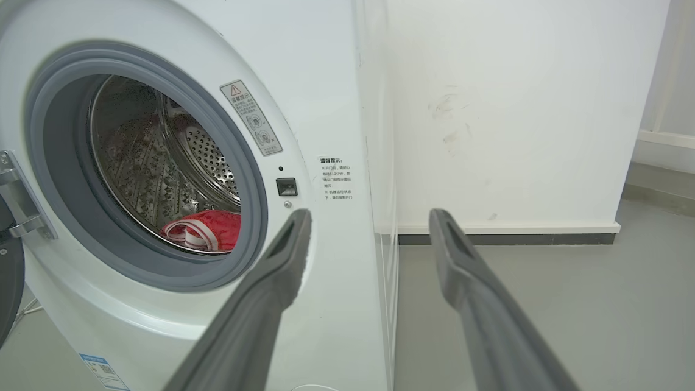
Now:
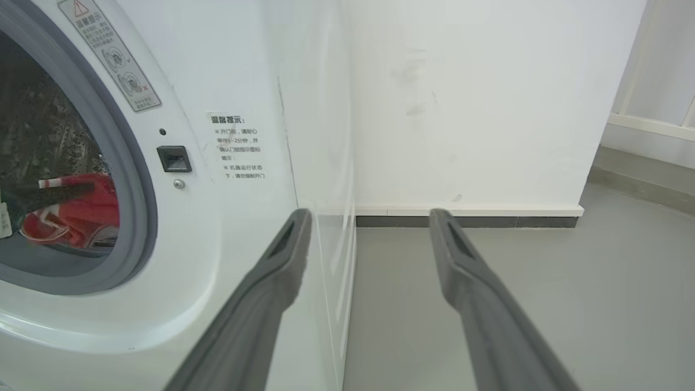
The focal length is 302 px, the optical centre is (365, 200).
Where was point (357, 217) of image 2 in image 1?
[401, 235]
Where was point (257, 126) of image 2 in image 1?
[350, 164]
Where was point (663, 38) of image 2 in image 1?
[691, 57]
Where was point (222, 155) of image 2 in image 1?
[325, 184]
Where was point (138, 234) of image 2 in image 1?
[251, 242]
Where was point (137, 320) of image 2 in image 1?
hidden
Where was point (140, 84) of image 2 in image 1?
[269, 138]
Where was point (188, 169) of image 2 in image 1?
[295, 193]
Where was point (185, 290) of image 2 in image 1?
hidden
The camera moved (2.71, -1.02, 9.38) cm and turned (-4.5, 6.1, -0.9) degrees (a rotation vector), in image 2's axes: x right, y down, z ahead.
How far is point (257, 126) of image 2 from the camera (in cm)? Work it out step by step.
In image 1: (350, 164)
Lens distortion: small
Corrected for the turn = (350, 164) rotated by (4.5, -6.1, 0.9) degrees = (318, 139)
Parallax in x = 318 − 257 = 61 px
Pixels from centre = 318 − 365 = -47 px
Depth = (focal length × move right − pixels from centre × move ahead) / parallax = (302 × 2.71 − (-47) × 9.38) / 61 = (818.42 − (-440.86)) / 61 = 1259.28 / 61 = 20.6 cm
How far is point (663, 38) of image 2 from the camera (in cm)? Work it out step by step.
In image 1: (691, 57)
Lens distortion: too large to triangulate
Depth by eye ≈ 99.8 cm
